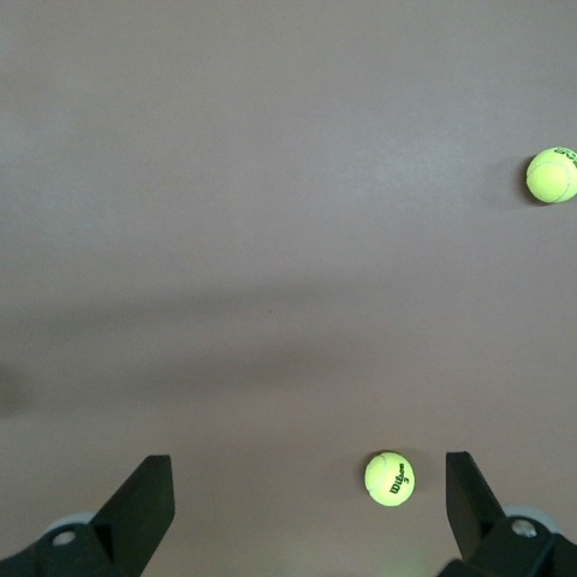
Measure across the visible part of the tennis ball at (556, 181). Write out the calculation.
Physical size ≈ 6.4 cm
Edge pixels: (556, 148), (556, 202)
Size in pixels = 202 − 148 = 54 px
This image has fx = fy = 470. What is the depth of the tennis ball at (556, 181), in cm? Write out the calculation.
Distance = focal length × physical size ÷ size in pixels = 470 × 6.4 ÷ 54 = 55.7 cm
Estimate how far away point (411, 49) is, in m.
0.58
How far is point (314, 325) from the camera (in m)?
0.64
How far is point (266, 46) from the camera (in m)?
0.58
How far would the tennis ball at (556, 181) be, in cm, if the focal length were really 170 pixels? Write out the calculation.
Distance = focal length × physical size ÷ size in pixels = 170 × 6.4 ÷ 54 = 20.1 cm
